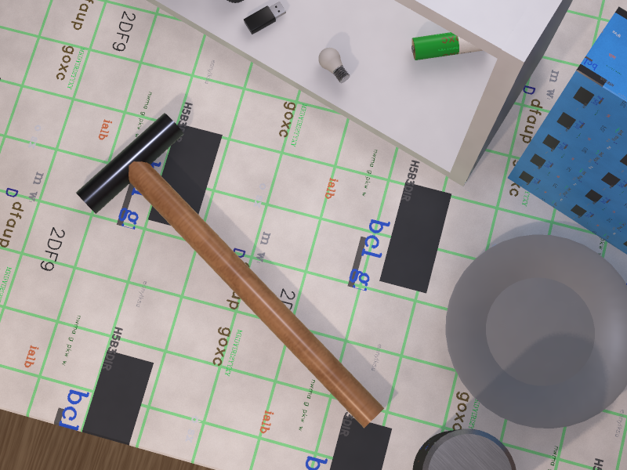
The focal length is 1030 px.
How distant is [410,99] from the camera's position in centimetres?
95.8

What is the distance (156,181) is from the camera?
94.0 cm

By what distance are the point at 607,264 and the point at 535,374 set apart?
11.8 centimetres

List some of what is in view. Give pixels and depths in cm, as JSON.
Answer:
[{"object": "bulb", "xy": [333, 63], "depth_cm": 94.8}, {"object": "USB stick", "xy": [264, 17], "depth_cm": 96.9}, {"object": "battery", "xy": [440, 46], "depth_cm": 94.7}, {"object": "plate", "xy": [540, 331], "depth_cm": 92.5}]

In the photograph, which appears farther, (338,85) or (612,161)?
(338,85)

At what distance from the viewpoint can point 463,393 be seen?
0.919 metres

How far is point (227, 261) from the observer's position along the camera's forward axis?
92.2 cm

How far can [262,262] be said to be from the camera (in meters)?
0.947

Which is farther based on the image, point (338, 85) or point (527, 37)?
point (338, 85)

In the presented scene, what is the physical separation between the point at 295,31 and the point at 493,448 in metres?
0.428

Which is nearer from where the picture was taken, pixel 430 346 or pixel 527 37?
pixel 527 37

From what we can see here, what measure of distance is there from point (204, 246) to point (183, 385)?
126 mm

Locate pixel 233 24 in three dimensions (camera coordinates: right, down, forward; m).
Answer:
(-0.076, -0.200, 0.977)

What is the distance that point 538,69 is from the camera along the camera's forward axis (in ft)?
3.211

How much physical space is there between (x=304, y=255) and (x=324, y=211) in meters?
0.045

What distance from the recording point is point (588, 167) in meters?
0.815

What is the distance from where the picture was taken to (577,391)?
0.908 metres

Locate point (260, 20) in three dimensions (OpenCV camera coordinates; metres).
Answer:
(-0.050, -0.202, 0.968)
